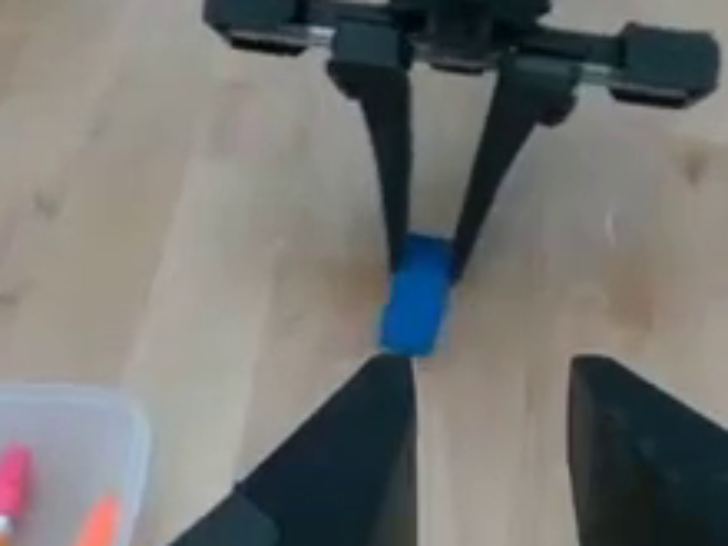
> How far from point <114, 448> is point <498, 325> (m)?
0.143
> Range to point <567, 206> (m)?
0.431
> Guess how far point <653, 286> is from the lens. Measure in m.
0.403
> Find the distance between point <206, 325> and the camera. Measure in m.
0.395
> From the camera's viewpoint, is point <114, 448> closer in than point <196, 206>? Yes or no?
yes
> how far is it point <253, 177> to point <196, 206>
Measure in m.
0.027
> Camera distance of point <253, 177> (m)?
0.444
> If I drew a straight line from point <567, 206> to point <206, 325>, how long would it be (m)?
0.151
